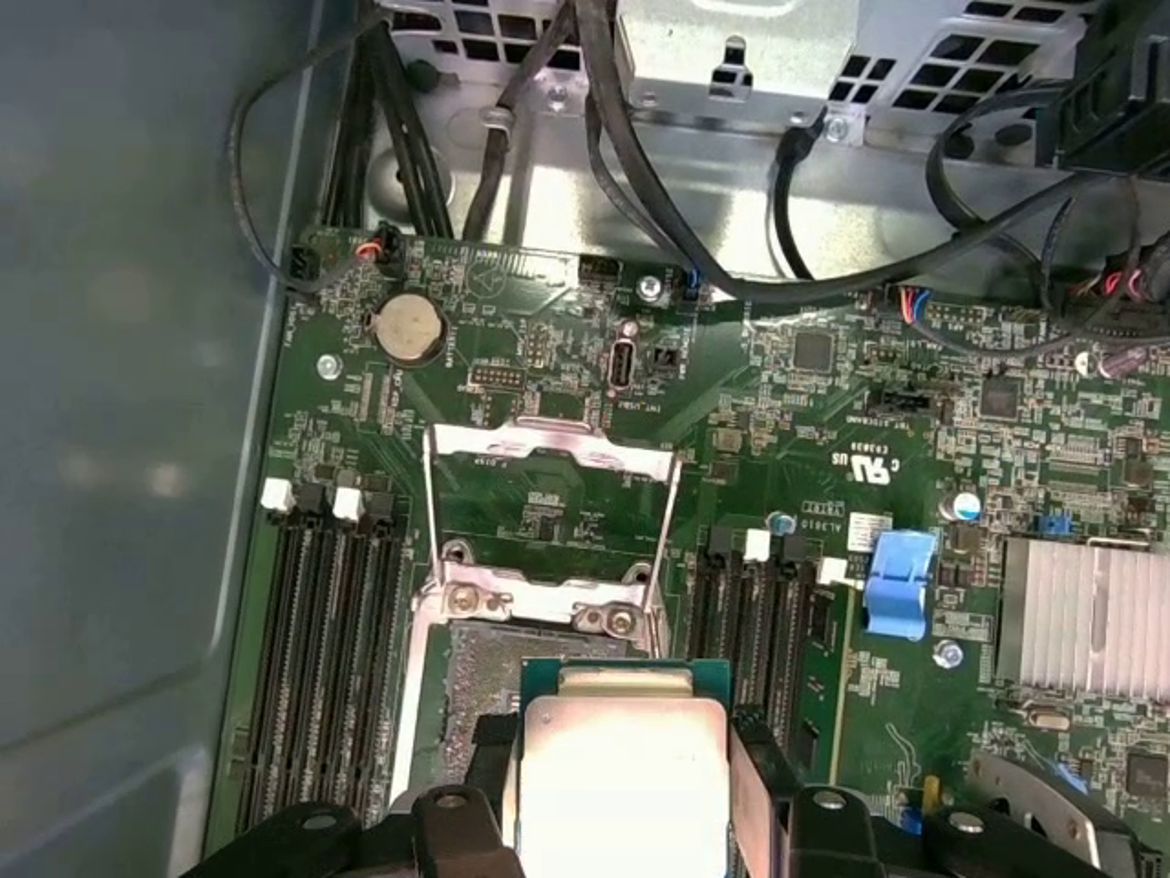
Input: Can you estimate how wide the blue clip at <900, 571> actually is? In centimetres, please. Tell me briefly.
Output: The real-world width of the blue clip at <900, 571> is close to 1.7 cm.
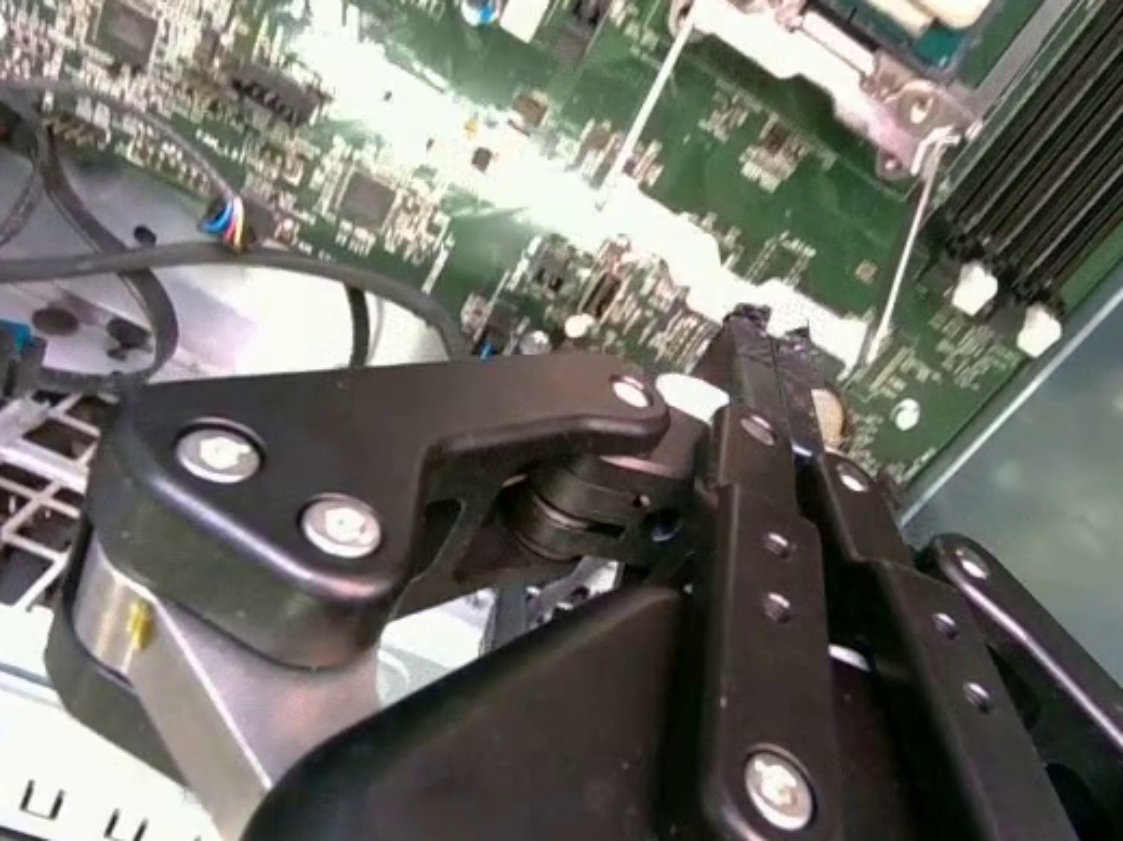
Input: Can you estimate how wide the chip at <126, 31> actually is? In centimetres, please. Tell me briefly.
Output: The real-world width of the chip at <126, 31> is close to 1.2 cm.
